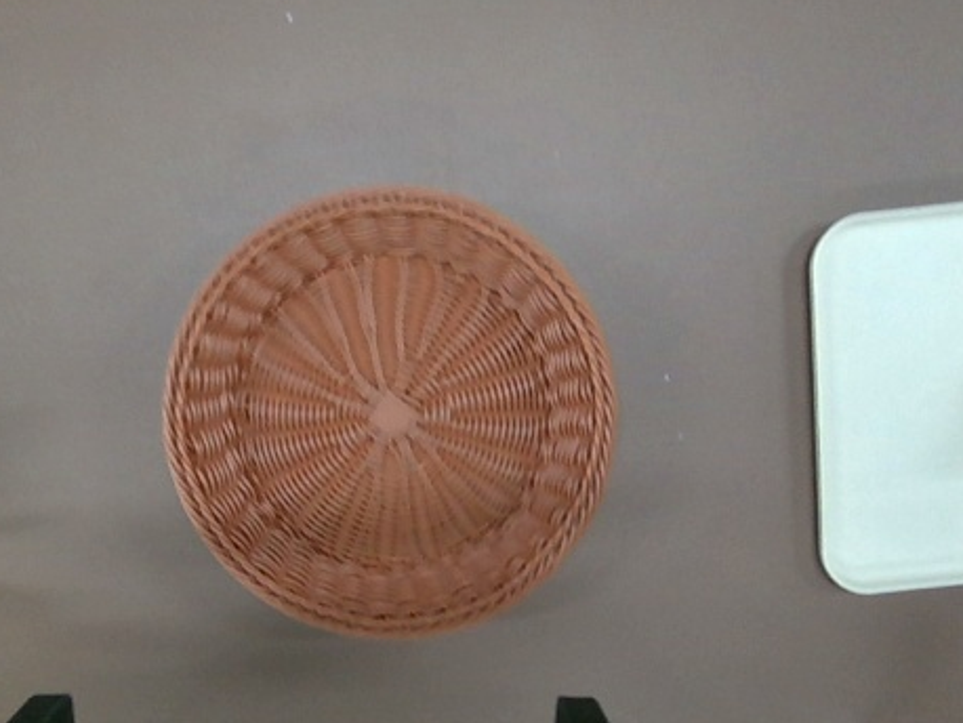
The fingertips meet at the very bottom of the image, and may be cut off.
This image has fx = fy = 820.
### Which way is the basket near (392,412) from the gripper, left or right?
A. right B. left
A

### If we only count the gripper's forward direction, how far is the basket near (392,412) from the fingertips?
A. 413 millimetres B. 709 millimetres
A

